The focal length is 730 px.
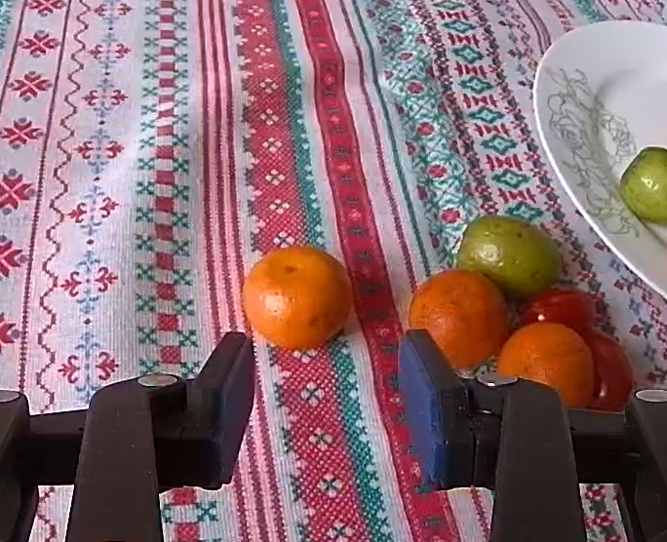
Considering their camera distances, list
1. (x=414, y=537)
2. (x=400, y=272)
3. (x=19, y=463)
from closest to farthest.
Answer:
1. (x=19, y=463)
2. (x=414, y=537)
3. (x=400, y=272)

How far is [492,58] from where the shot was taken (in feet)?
1.076

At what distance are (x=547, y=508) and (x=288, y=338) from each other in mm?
148

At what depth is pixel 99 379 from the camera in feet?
0.677

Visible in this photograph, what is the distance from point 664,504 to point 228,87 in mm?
246

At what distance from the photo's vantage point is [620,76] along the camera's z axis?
33.3 cm

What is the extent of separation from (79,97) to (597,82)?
235 millimetres

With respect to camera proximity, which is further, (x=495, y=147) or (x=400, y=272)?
(x=495, y=147)

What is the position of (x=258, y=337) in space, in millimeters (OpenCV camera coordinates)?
(-24, 21, 230)

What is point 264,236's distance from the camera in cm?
25.3

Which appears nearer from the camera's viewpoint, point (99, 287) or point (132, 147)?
point (99, 287)

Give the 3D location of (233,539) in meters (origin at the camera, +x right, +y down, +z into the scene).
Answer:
(-0.027, 0.074, 0.189)

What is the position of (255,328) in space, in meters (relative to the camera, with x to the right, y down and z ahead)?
(-0.024, 0.018, 0.220)

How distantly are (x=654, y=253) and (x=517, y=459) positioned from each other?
206 mm

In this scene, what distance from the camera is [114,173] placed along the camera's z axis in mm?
252

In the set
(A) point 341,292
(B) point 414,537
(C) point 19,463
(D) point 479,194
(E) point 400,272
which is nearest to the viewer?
(C) point 19,463

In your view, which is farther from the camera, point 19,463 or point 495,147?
point 495,147

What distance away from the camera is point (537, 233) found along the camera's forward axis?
244 mm

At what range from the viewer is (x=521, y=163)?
0.295 meters

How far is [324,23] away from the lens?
32.4cm

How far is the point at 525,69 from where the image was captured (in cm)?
33.2

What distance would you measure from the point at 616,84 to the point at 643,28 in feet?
0.173
